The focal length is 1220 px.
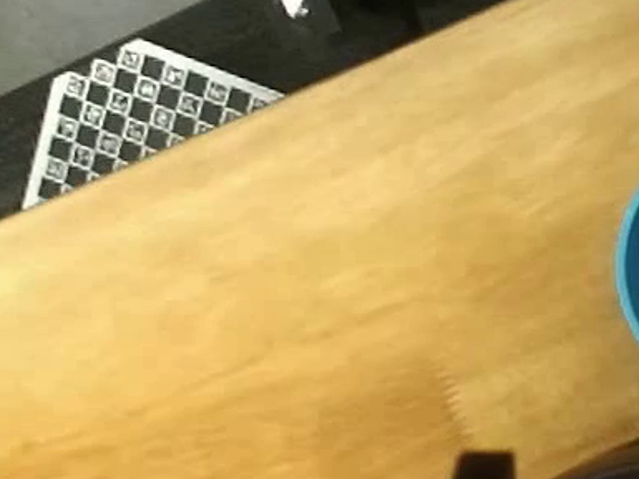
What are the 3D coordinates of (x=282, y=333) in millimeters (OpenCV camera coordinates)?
(-12, 32, 427)

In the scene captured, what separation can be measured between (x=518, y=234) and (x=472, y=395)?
0.06m

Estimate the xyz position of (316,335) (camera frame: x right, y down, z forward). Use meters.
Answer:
(-0.001, 0.033, 0.425)

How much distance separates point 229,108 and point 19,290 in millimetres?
746

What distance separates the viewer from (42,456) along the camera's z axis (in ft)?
1.50

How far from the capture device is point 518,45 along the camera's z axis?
0.39 m

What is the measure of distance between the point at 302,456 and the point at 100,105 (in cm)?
82.6

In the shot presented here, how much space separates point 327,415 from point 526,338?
7.5 cm

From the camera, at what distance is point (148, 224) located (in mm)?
432

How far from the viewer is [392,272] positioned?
0.41 metres

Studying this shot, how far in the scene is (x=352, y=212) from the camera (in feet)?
1.36

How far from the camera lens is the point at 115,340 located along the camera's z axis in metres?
0.44

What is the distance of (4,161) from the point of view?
49.86 inches

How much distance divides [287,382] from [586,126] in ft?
0.44

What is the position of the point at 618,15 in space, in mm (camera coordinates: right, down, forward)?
(93, -71, 380)

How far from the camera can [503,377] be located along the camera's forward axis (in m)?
0.41

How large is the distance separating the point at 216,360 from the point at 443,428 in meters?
0.08

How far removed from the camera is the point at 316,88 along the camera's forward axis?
16.13 inches
